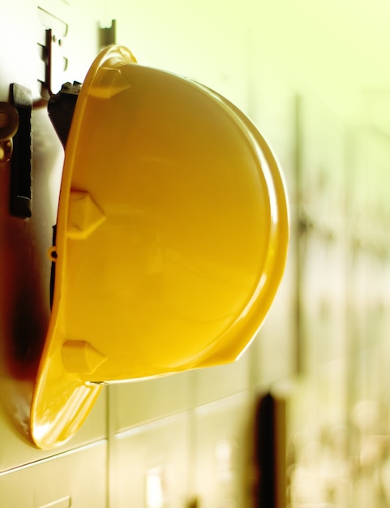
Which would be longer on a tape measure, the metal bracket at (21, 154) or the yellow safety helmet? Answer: yellow safety helmet
